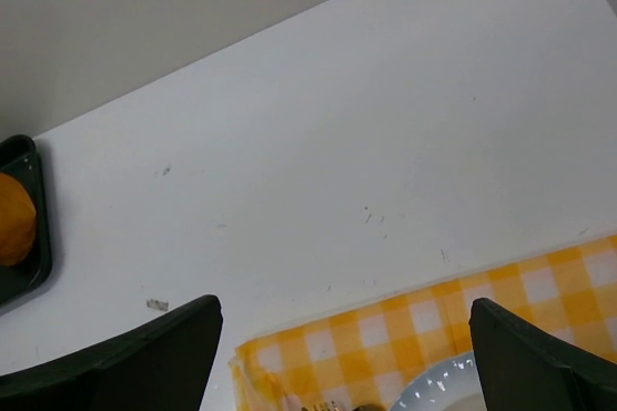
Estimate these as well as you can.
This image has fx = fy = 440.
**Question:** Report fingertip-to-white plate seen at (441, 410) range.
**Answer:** roughly 9.2 inches

